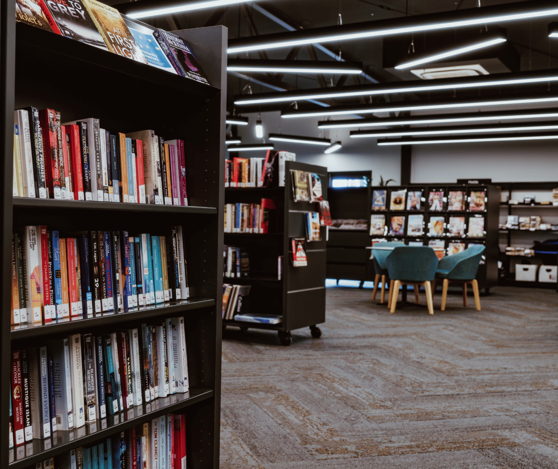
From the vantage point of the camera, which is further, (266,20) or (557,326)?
(266,20)

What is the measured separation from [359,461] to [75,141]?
6.64 ft

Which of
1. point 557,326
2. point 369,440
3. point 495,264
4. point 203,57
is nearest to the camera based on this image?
point 203,57

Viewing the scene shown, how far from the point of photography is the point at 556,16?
7.21 metres

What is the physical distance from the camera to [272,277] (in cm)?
525

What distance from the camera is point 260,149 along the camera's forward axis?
11.8m

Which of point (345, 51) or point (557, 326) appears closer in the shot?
point (557, 326)

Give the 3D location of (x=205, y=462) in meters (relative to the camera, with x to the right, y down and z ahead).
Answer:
(-0.28, 0.86, 2.05)

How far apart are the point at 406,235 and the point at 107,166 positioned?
8470mm

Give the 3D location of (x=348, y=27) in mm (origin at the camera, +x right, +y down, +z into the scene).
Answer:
(546, -1622, 4242)

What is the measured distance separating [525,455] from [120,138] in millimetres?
2499

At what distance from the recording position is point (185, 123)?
6.82 ft

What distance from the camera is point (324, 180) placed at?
5665mm

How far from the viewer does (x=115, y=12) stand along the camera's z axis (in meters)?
1.76

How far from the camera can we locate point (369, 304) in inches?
312

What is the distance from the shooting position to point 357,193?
10.8 meters

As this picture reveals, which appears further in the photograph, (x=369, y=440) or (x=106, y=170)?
(x=369, y=440)

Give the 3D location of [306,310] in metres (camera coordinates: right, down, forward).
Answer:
(0.28, 0.75, 5.33)

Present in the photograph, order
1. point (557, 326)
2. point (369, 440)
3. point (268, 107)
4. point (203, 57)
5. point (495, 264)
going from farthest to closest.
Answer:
point (268, 107) > point (495, 264) > point (557, 326) > point (369, 440) > point (203, 57)

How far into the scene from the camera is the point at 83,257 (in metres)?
1.63

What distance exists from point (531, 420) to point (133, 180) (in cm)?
279

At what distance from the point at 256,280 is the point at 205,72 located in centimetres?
336

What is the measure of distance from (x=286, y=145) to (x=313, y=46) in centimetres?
505
